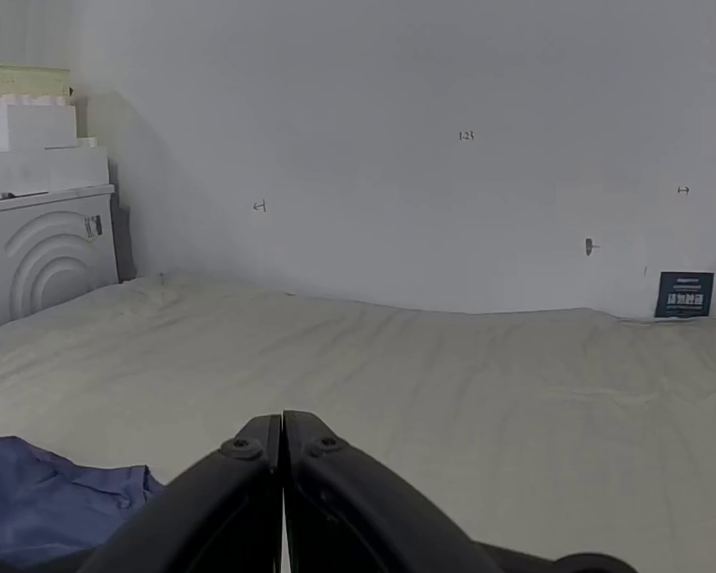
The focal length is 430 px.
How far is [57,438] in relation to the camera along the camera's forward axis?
1.713 ft

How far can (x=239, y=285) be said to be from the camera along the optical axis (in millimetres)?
1324

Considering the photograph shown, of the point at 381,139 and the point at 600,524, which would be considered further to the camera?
the point at 381,139

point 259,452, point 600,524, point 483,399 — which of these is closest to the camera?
point 259,452

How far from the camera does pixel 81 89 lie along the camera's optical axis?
1.459 meters

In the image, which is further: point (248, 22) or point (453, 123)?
point (248, 22)

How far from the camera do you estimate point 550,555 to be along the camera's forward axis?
0.384 m

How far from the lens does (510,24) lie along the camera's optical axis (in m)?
0.943

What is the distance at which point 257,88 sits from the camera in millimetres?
1211

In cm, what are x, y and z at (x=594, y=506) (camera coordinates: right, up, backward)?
(29.4, -27.2, -44.0)

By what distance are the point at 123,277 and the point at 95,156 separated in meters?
0.532

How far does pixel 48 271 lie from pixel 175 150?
24.25 inches

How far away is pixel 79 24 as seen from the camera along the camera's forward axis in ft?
4.501

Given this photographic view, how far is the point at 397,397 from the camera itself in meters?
0.713

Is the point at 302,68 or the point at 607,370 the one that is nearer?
the point at 607,370

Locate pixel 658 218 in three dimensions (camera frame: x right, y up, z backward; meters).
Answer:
(0.801, 0.149, -0.961)

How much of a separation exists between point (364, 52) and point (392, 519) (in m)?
1.227

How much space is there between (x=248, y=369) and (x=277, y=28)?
1005 mm

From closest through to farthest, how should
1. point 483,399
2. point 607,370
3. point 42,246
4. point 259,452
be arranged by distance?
point 259,452 < point 483,399 < point 607,370 < point 42,246

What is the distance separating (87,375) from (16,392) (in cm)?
14.8

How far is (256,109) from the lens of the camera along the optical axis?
1233mm

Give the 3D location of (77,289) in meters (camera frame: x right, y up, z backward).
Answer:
(-0.958, -0.036, -1.265)

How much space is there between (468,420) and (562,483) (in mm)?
185
